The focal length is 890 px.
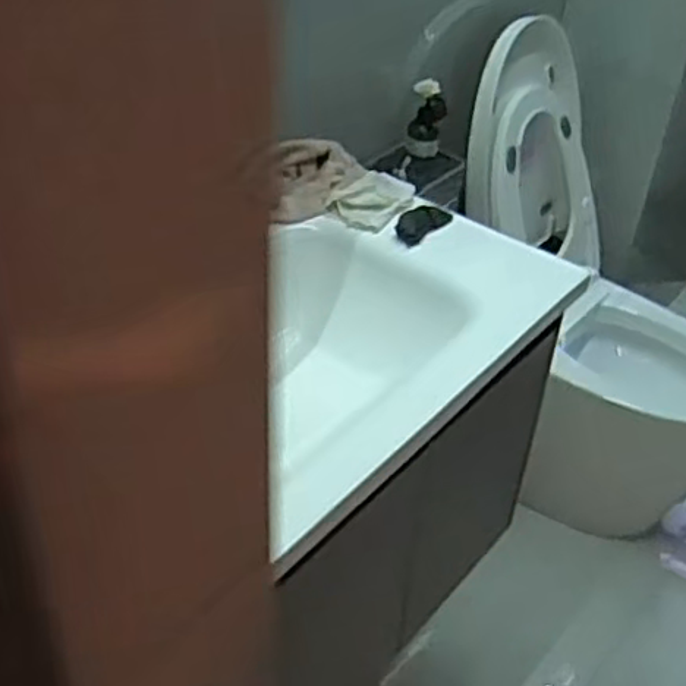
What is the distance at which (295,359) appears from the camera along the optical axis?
117.7cm

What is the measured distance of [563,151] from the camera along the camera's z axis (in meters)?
1.76

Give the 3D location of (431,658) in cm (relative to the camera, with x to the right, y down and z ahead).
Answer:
(17.5, 62.4, 175.5)

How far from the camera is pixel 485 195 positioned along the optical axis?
5.286 feet

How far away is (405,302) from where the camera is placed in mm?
1157

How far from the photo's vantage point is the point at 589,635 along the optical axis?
72.85 inches

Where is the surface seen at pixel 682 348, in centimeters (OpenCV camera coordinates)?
(67.5, 1.2, 176.7)

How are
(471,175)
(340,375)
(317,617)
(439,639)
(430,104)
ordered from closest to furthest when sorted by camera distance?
(340,375) → (317,617) → (430,104) → (471,175) → (439,639)

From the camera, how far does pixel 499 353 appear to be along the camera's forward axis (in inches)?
40.18

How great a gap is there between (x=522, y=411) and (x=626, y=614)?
867 mm

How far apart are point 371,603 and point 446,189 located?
69.5 cm

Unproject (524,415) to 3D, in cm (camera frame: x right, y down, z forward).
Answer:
(25.6, 10.3, 125.8)

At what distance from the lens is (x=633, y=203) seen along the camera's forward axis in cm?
194.1

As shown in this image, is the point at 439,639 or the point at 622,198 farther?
the point at 622,198

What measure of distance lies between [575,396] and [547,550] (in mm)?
326

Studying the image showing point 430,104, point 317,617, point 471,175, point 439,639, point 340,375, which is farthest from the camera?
point 439,639

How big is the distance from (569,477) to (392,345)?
2.845 feet

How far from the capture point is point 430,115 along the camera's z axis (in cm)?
143.1

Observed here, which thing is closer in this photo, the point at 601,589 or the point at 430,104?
the point at 430,104

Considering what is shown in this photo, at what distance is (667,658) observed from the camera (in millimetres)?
1879

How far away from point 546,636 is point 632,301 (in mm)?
715

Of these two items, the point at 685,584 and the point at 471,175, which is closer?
the point at 471,175

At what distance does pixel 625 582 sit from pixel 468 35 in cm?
116.0
